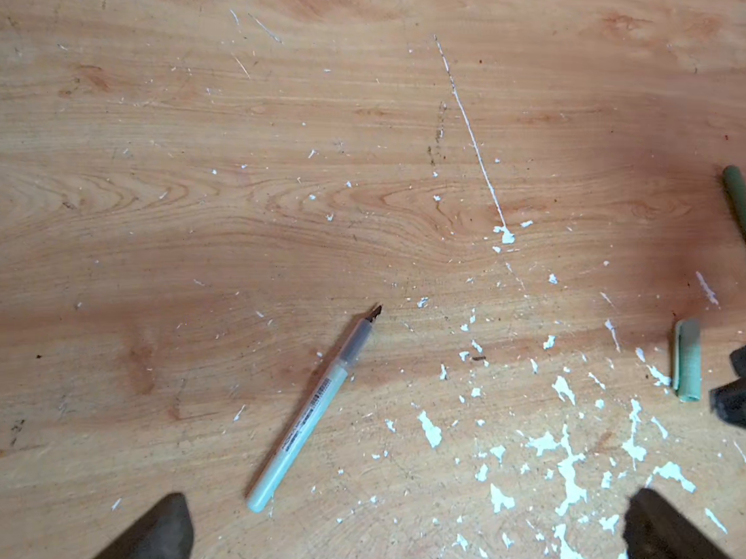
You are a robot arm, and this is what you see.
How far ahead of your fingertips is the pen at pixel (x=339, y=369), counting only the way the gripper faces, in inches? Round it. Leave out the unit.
6
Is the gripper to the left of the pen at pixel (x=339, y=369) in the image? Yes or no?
No
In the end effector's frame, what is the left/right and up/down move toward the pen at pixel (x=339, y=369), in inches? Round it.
left by 1, down by 3
